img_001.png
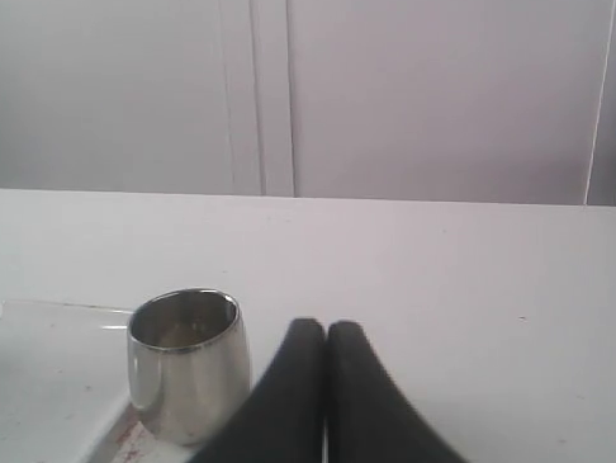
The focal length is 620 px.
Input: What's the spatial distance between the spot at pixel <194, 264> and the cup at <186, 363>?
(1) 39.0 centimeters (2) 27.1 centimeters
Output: (2) 27.1 centimeters
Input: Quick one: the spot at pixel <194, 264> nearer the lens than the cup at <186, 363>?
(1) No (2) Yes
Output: (1) No
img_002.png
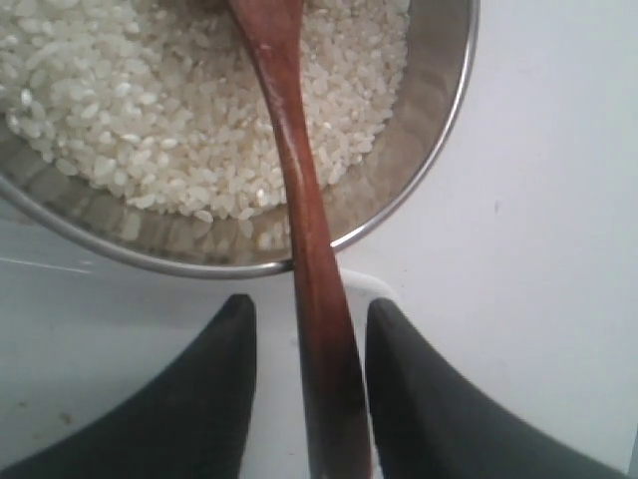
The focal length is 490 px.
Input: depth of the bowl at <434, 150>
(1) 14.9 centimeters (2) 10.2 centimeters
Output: (1) 14.9 centimeters
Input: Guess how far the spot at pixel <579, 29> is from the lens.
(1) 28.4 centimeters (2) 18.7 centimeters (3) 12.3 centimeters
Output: (1) 28.4 centimeters
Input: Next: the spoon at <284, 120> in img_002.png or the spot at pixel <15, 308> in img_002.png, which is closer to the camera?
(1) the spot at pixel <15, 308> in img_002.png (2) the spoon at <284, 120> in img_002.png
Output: (2) the spoon at <284, 120> in img_002.png
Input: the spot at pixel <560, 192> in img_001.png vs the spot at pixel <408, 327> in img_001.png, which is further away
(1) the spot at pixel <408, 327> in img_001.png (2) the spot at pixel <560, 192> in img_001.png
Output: (2) the spot at pixel <560, 192> in img_001.png
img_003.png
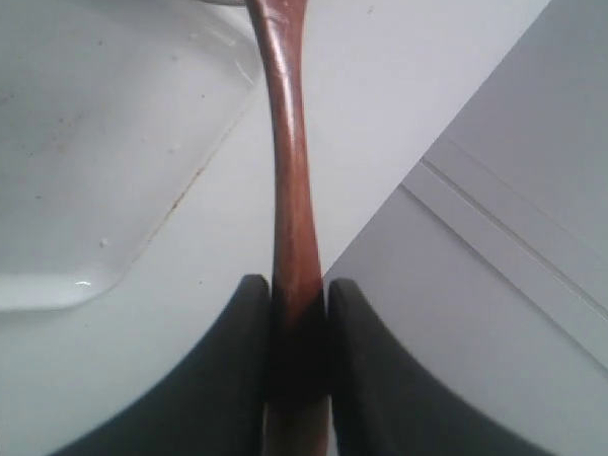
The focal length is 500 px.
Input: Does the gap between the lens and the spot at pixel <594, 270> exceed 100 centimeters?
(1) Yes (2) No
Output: (2) No
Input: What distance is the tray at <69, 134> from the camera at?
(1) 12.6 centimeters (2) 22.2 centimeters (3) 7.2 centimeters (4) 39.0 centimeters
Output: (2) 22.2 centimeters
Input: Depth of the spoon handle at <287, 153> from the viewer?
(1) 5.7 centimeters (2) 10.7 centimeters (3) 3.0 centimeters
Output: (2) 10.7 centimeters
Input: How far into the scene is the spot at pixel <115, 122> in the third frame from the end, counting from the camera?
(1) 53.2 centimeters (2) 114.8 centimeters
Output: (2) 114.8 centimeters
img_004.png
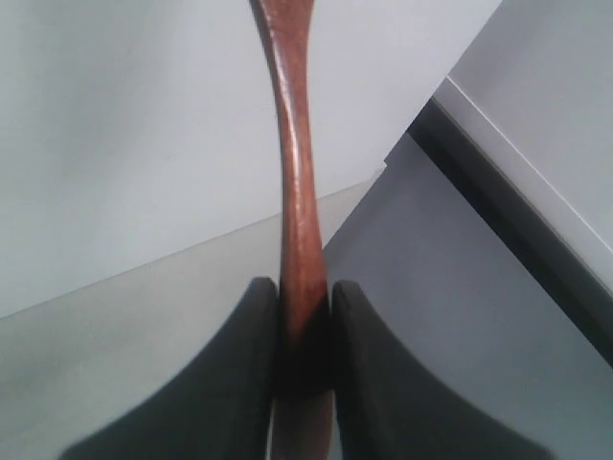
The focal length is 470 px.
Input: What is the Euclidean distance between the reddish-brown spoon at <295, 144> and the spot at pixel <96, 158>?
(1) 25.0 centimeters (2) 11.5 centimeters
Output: (1) 25.0 centimeters
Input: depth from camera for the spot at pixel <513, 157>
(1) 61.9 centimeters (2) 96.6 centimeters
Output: (2) 96.6 centimeters
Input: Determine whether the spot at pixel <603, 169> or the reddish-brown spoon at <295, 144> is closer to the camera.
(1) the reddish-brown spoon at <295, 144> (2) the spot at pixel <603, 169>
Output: (1) the reddish-brown spoon at <295, 144>
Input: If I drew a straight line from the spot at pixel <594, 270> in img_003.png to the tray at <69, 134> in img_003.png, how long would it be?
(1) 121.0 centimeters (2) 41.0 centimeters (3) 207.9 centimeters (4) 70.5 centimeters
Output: (4) 70.5 centimeters
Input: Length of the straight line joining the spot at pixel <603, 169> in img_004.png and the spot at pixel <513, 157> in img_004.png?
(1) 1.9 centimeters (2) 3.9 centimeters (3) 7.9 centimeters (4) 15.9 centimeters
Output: (4) 15.9 centimeters
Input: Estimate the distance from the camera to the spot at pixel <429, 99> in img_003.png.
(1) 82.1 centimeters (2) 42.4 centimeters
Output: (2) 42.4 centimeters
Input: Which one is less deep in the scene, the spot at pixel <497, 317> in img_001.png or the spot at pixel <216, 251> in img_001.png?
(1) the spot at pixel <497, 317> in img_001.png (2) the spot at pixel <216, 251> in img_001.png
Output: (1) the spot at pixel <497, 317> in img_001.png
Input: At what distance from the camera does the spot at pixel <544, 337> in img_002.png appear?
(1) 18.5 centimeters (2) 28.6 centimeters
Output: (2) 28.6 centimeters
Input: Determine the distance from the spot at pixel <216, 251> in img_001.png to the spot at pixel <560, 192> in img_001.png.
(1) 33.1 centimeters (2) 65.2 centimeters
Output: (2) 65.2 centimeters
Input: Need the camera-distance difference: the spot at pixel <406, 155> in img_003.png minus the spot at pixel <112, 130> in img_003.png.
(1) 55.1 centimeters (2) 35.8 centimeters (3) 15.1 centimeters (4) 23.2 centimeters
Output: (4) 23.2 centimeters
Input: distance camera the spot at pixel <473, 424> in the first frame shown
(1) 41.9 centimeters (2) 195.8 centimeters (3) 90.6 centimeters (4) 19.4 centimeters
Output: (1) 41.9 centimeters
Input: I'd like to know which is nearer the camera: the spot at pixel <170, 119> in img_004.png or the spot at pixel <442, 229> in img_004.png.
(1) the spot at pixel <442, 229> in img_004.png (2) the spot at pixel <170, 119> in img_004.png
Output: (2) the spot at pixel <170, 119> in img_004.png
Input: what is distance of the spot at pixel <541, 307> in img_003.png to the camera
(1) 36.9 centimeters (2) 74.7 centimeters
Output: (2) 74.7 centimeters
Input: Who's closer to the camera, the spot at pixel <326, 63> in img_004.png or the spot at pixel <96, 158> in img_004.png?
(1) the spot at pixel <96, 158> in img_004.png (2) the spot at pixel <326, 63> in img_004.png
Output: (1) the spot at pixel <96, 158> in img_004.png
